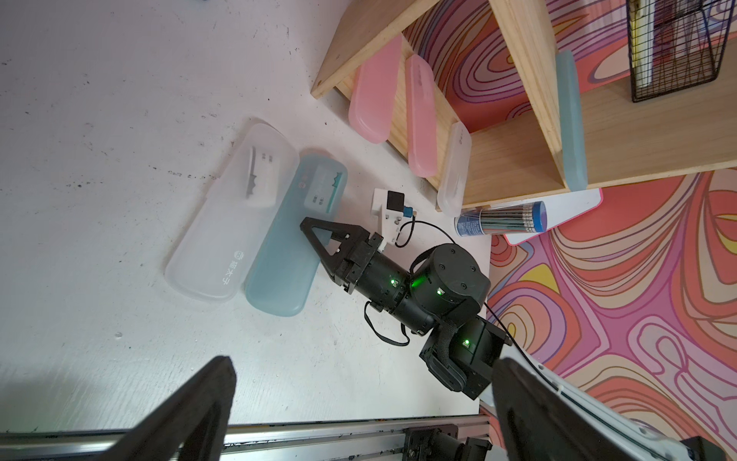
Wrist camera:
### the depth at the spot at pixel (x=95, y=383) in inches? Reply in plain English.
9 inches or so.

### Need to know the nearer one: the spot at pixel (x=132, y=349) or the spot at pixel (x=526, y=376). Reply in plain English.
the spot at pixel (x=526, y=376)

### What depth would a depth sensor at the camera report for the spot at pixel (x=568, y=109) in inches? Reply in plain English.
About 15 inches.

